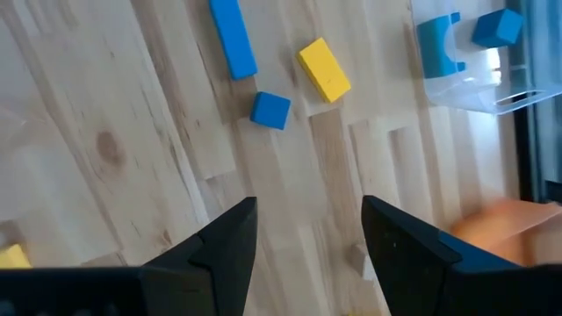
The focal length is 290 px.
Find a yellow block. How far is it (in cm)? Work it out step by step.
Pixel: (324, 71)
Opposite edges: (308, 46), (341, 96)
Span in the image = sqrt((341 - 308)^2 + (96 - 46)^2) = 60 px
True span: about 6.1 cm
Distance = focal length * true span / span in the image = 290 * 6.1 / 60 = 29.5 cm
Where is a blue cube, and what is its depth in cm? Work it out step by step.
Pixel: (270, 111)
Opposite edges: (252, 106), (288, 115)
Span in the image = sqrt((288 - 252)^2 + (115 - 106)^2) = 37 px
True span: about 3.5 cm
Distance = focal length * true span / span in the image = 290 * 3.5 / 37 = 27.4 cm
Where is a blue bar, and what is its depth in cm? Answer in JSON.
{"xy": [234, 39], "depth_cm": 26.5}
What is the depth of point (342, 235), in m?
0.346
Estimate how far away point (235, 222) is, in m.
0.082
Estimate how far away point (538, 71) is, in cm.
35.8
